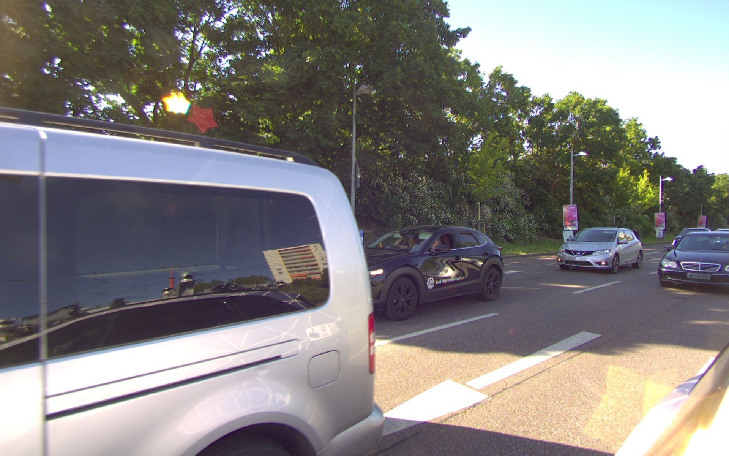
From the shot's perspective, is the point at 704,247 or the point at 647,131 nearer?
the point at 704,247

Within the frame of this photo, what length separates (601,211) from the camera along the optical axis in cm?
3873

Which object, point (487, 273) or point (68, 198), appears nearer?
point (68, 198)

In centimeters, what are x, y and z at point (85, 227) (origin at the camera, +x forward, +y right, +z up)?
(123, -89, -1)

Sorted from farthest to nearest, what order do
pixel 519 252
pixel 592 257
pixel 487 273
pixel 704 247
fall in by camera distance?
pixel 519 252
pixel 592 257
pixel 704 247
pixel 487 273

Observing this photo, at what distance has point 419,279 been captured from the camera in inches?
251

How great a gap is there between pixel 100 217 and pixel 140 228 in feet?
0.47

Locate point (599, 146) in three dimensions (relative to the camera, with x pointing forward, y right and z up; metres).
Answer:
(27.00, 17.19, 5.31)

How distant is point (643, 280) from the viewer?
10.5 m

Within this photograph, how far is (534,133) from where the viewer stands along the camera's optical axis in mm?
28104

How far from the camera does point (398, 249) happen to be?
22.0 ft

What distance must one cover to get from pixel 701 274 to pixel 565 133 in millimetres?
22002

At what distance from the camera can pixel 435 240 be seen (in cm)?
670

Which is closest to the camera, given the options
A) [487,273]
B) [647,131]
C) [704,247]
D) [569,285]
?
[487,273]

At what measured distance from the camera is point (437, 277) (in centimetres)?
662

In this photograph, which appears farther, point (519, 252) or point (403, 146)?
point (519, 252)

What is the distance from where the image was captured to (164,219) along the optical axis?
1.36m

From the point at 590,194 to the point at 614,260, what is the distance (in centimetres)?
2290

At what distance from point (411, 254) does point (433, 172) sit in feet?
69.4

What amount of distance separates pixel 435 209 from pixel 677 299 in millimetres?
14495

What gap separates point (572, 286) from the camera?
9.31m

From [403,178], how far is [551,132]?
17.7 metres

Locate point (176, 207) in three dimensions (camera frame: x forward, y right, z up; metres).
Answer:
(1.36, -0.66, 0.06)
